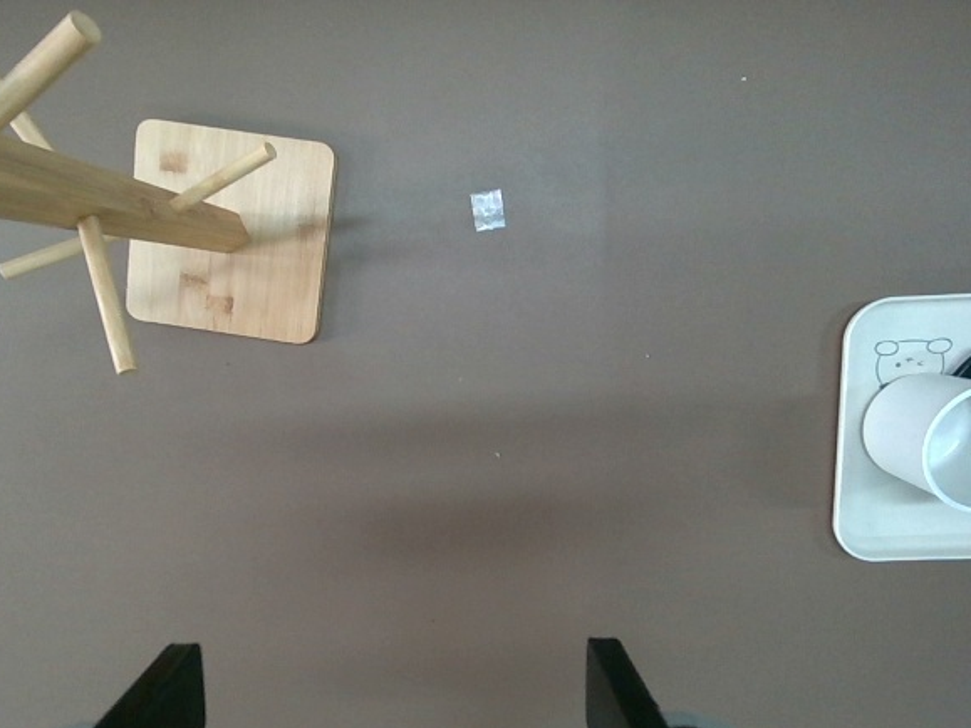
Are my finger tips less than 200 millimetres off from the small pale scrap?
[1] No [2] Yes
[1] No
